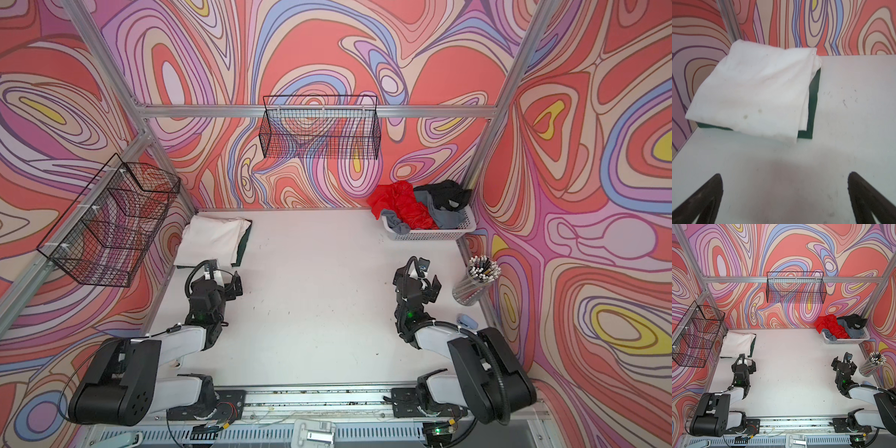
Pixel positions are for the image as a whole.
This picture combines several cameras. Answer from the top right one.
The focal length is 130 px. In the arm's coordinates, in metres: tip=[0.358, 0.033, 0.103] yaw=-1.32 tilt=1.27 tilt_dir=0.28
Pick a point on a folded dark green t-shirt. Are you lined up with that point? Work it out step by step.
Folded dark green t-shirt: pixel (813, 101)
Spot straight below the gripper: (790, 210)
Offset right in the picture: about 0.061 m
Offset up in the picture: about 0.174 m
Picture right, in the arm's axes = (cos(yaw), sin(yaw)) = (cos(-1.32), sin(-1.32)) = (0.248, -0.969)
Picture up, in the arm's axes = (-sin(yaw), cos(yaw)) = (0.969, 0.248)
Move = offset right * picture right + offset up * picture up = 0.061 * (0.248, -0.969) + 0.174 * (0.969, 0.248) = (0.184, -0.016) m
New position = tip + move = (0.358, 0.033) + (0.184, -0.016) = (0.542, 0.017) m
Length of the move = sqrt(0.184^2 + (-0.016)^2) = 0.185 m
Lined up (within 0.02 m)? 0.185 >= 0.02, so no
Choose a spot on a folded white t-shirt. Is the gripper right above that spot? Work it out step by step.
Folded white t-shirt: pixel (754, 91)
Spot straight below the gripper: (790, 210)
Offset right in the picture: about -0.052 m
Offset up in the picture: about 0.154 m
Picture right, in the arm's axes = (cos(yaw), sin(yaw)) = (cos(-1.32), sin(-1.32)) = (0.248, -0.969)
Picture up, in the arm's axes = (-sin(yaw), cos(yaw)) = (0.969, 0.248)
Move = offset right * picture right + offset up * picture up = -0.052 * (0.248, -0.969) + 0.154 * (0.969, 0.248) = (0.136, 0.089) m
New position = tip + move = (0.358, 0.033) + (0.136, 0.089) = (0.494, 0.122) m
Length of the move = sqrt(0.136^2 + 0.089^2) = 0.163 m
Lined up (within 0.02 m)? 0.163 >= 0.02, so no
